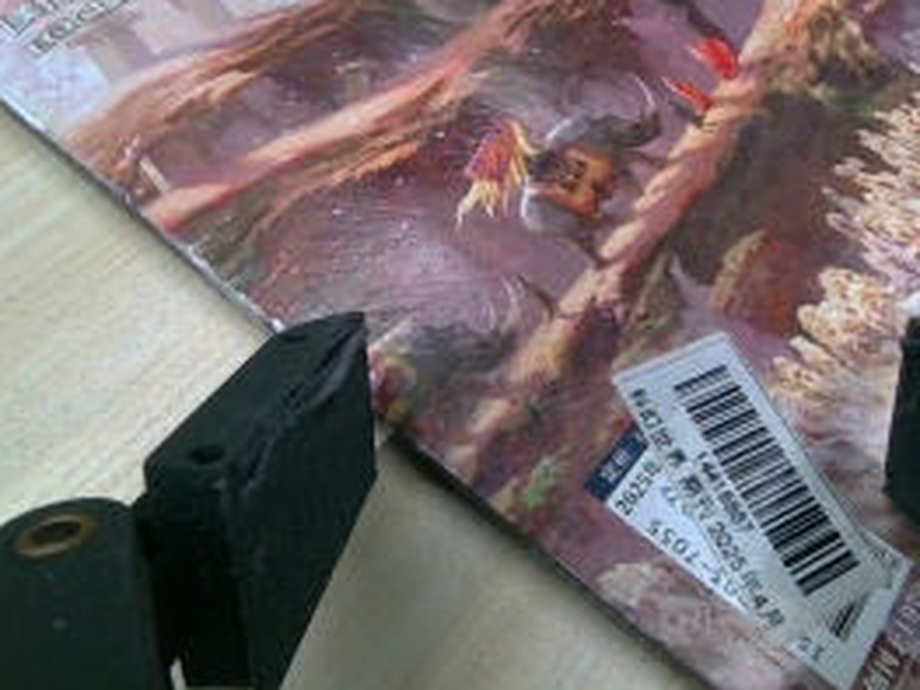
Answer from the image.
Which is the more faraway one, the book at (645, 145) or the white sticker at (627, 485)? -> It's the book.
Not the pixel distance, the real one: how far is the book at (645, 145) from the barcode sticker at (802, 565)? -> roughly 7.2 cm
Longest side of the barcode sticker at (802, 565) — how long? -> Estimated 4.0 cm.
